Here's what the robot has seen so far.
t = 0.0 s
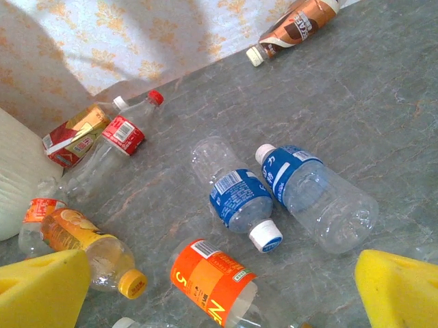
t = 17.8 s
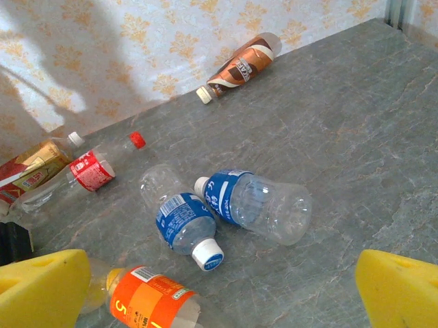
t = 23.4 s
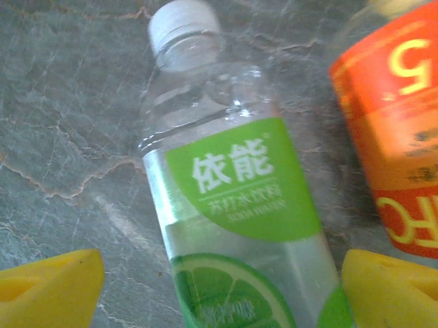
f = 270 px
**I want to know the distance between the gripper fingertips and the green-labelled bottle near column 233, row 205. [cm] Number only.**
2.4

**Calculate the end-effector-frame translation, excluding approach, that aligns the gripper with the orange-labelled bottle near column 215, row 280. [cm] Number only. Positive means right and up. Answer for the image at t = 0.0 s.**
[-0.6, -14.3]

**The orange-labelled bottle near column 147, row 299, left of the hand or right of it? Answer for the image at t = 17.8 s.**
left

